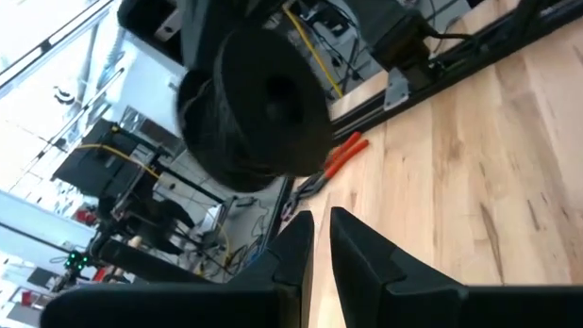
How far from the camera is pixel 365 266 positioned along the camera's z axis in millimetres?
70

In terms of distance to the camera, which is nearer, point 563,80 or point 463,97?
point 563,80

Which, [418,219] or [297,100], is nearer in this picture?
[297,100]

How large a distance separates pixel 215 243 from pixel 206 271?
10.79 inches

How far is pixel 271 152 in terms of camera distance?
0.410 feet

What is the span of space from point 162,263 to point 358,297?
6.513ft

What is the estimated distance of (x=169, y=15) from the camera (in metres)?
0.207

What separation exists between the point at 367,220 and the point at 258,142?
0.396 metres

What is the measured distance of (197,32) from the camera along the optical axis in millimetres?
152

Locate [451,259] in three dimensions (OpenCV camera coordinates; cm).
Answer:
(18.1, 10.8, 33.8)

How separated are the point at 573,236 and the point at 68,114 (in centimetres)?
533.1

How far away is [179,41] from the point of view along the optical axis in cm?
22.3

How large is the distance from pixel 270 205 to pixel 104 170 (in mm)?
1374

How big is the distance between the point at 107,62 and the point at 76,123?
38.99 inches

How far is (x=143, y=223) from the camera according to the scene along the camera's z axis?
2775mm

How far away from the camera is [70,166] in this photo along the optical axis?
2359 millimetres

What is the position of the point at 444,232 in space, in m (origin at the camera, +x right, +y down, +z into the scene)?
(0.186, 0.083, 0.363)

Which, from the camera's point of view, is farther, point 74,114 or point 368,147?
point 74,114

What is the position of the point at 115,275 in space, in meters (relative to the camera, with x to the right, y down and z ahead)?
(-1.188, 0.756, 2.062)

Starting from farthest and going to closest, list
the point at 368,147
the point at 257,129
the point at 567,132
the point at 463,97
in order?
the point at 368,147 > the point at 463,97 > the point at 567,132 > the point at 257,129

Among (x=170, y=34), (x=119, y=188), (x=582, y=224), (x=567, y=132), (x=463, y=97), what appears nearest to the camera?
(x=170, y=34)

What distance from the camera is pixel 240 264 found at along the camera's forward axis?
2.430 metres

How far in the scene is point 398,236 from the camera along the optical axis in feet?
1.366
